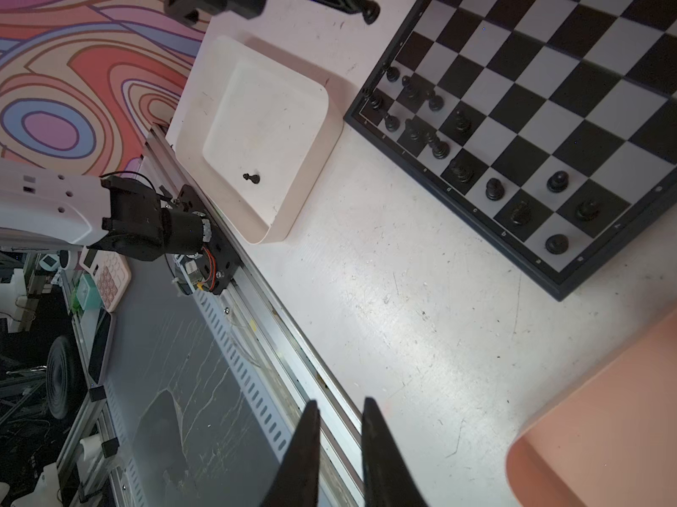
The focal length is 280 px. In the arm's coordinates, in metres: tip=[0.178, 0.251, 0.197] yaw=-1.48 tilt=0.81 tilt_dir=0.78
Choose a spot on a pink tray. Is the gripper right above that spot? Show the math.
Pink tray: at (649, 395)
Going straight down, the gripper lands at: (452, 337)
Offset right in the image ≈ 0.119 m
Offset up in the image ≈ -0.024 m
Image right, in the arm's axes = (cos(yaw), sin(yaw)) = (cos(-1.48), sin(-1.48)) = (0.091, -0.996)
Image up, in the arm's axes = (-sin(yaw), cos(yaw)) = (0.996, 0.091)
Move = offset right · image right + offset up · image up = 0.119 · (0.091, -0.996) + (-0.024) · (0.996, 0.091) = (-0.013, -0.121) m
New position = tip + move = (0.178, 0.251) + (-0.013, -0.121) = (0.165, 0.130) m
Distance to move = √((-0.013)² + (-0.121)²) = 0.122 m
Lined up (within 0.02 m)? 0.122 ≥ 0.02, so no
